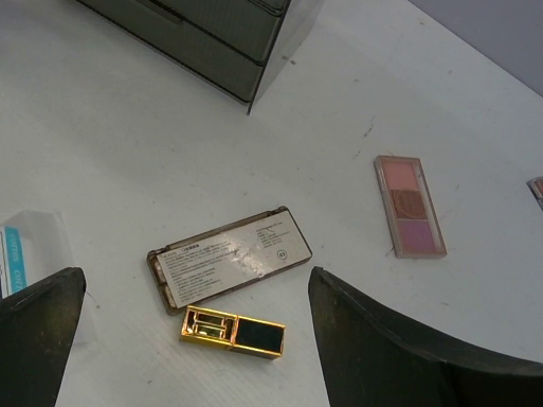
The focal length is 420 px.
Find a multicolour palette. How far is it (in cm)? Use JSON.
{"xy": [411, 216], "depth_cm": 38.2}
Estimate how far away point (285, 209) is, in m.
0.358
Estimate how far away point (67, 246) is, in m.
0.323
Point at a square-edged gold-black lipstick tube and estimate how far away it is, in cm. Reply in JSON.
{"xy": [209, 328], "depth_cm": 29.5}
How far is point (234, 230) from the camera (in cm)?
34.1
